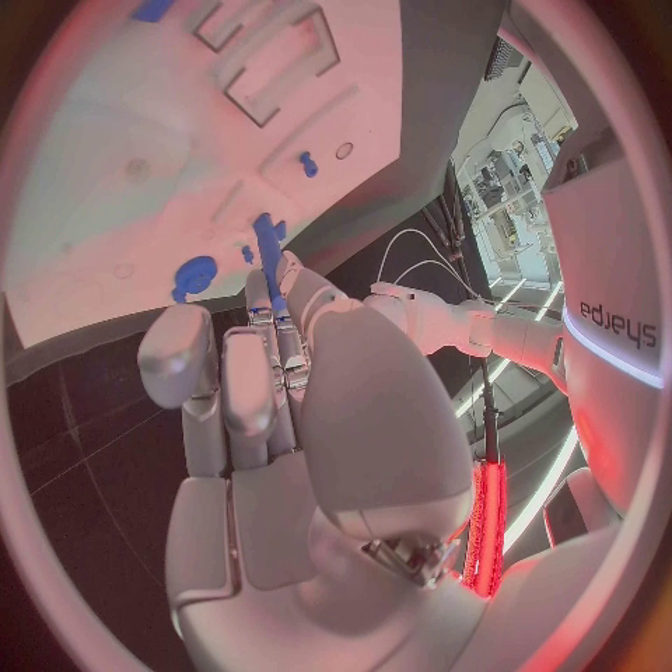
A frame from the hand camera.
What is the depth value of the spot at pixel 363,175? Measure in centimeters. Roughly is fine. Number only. 25
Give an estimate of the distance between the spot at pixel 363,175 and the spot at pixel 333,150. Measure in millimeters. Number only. 97
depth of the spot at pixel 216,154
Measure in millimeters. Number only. 108
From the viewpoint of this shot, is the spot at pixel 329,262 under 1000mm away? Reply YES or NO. YES
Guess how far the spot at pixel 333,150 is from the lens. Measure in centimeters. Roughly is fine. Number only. 17
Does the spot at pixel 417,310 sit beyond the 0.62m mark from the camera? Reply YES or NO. NO
